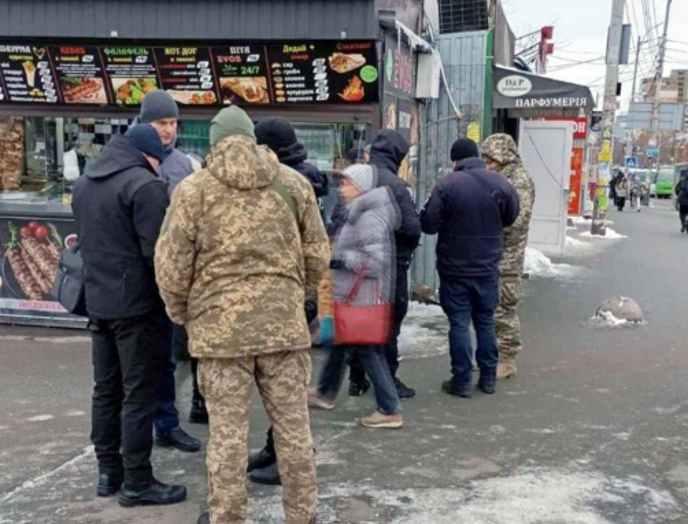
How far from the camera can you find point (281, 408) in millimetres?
3407

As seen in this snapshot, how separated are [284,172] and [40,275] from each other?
4.70 meters

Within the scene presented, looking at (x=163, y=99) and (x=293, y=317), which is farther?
(x=163, y=99)

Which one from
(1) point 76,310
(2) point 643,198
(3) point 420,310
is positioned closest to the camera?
(1) point 76,310

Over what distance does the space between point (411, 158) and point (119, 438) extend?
210 inches

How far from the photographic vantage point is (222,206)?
3.19 m

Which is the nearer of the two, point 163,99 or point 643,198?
point 163,99

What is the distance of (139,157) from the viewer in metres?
3.77

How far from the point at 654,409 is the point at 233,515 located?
11.5 feet

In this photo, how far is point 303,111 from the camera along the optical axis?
23.8 feet

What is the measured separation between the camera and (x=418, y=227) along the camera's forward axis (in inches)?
205

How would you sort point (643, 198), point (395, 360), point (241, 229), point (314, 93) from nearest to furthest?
point (241, 229) → point (395, 360) → point (314, 93) → point (643, 198)

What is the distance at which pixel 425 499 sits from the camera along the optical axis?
12.9 feet

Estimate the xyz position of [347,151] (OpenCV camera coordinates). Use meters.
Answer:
(0.03, -1.07, 7.37)

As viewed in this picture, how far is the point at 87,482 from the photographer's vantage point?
4.10 meters

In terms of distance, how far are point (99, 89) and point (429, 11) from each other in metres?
4.22

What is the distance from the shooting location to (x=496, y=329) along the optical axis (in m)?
6.25

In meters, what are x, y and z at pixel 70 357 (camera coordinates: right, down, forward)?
(-2.34, 0.82, 6.52)

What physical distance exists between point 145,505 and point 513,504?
1857mm

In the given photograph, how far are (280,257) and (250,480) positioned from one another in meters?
1.49

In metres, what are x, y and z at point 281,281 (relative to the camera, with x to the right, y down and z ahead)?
(-0.27, 0.09, 3.31)

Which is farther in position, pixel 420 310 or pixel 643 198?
pixel 643 198

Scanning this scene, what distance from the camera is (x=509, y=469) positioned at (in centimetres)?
438
